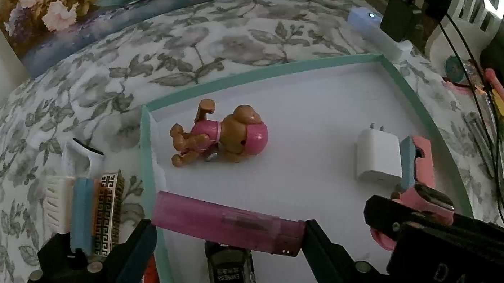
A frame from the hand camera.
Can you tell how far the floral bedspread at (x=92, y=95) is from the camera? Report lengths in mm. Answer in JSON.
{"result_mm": 261}

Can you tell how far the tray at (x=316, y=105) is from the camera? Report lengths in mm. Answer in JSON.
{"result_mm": 207}

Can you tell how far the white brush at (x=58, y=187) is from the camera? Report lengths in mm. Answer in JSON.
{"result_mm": 152}

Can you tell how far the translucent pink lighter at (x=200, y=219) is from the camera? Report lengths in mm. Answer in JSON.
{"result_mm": 107}

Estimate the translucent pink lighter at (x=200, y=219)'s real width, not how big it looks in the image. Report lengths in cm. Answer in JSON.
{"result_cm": 1.9}

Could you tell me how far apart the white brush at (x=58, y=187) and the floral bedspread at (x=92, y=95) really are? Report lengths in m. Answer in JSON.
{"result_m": 0.164}

